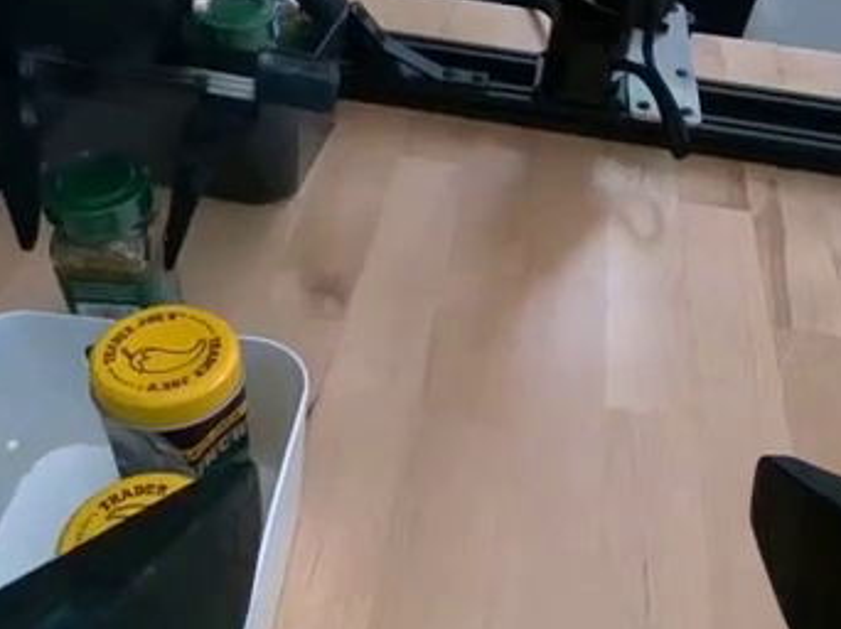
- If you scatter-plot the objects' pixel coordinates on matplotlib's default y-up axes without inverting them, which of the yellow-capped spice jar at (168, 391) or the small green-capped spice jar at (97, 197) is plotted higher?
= the yellow-capped spice jar
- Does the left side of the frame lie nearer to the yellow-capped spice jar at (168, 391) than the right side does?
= yes
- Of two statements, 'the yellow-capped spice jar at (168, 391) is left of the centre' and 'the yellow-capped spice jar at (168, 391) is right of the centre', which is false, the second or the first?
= the second
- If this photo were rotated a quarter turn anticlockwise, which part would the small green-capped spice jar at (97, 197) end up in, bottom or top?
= bottom
